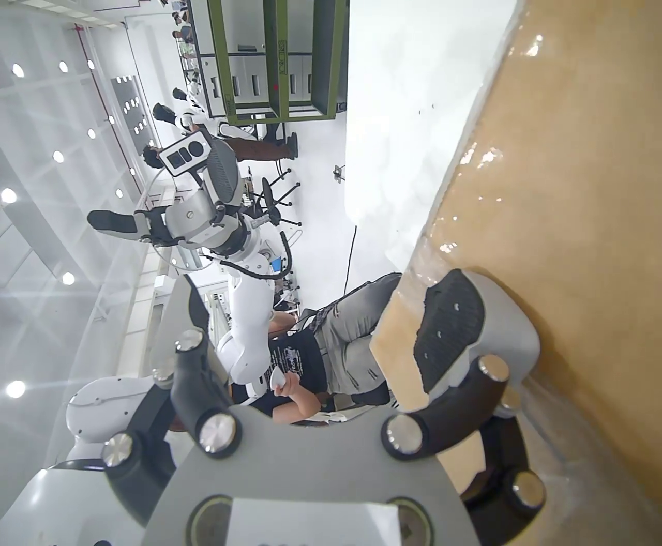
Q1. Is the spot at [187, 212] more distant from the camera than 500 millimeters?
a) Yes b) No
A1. b) No

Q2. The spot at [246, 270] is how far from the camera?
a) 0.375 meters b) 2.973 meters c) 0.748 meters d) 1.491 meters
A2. a) 0.375 meters

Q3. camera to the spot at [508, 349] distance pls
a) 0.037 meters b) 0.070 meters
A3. b) 0.070 meters

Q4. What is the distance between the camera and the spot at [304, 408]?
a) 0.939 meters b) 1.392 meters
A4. a) 0.939 meters

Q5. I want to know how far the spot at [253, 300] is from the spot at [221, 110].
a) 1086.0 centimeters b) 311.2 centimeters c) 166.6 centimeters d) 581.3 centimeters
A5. c) 166.6 centimeters

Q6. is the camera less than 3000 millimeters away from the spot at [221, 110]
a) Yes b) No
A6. a) Yes

